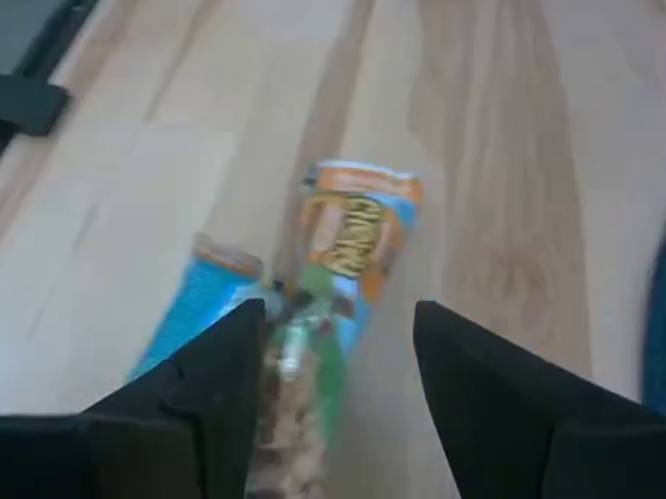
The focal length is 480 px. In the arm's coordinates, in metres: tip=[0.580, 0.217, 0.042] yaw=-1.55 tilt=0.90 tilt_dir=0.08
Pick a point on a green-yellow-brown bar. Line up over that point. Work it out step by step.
Green-yellow-brown bar: at (342, 270)
Going straight down, the gripper lands at: (342, 353)
Gap right in the image ≈ 0.001 m
Gap up in the image ≈ 0.024 m
Image right, in the arm's axes = (cos(yaw), sin(yaw)) = (cos(-1.55), sin(-1.55)) = (0.021, -1.000)
Image up, in the arm's axes = (-sin(yaw), cos(yaw)) = (1.000, 0.021)
Move = gap right * image right + gap up * image up = 0.001 * (0.021, -1.000) + 0.024 * (1.000, 0.021) = (0.024, 0.000) m
Target = tip + move = (0.580, 0.217) + (0.024, 0.000) = (0.604, 0.217) m
Length of the move = sqrt(0.024^2 + 0.000^2) = 0.024 m
Lined up before moving (within 0.02 m)? 0.024 >= 0.02, so no
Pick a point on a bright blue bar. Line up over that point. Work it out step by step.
Bright blue bar: at (191, 313)
Going straight down, the gripper lands at: (342, 353)
Gap right in the image ≈ -0.045 m
Gap up in the image ≈ 0.015 m
Image right, in the arm's axes = (cos(yaw), sin(yaw)) = (cos(-1.55), sin(-1.55)) = (0.021, -1.000)
Image up, in the arm's axes = (-sin(yaw), cos(yaw)) = (1.000, 0.021)
Move = gap right * image right + gap up * image up = -0.045 * (0.021, -1.000) + 0.015 * (1.000, 0.021) = (0.014, 0.045) m
Target = tip + move = (0.580, 0.217) + (0.014, 0.045) = (0.594, 0.262) m
Length of the move = sqrt(0.014^2 + 0.045^2) = 0.047 m
Lined up before moving (within 0.02 m)? 0.047 >= 0.02, so no
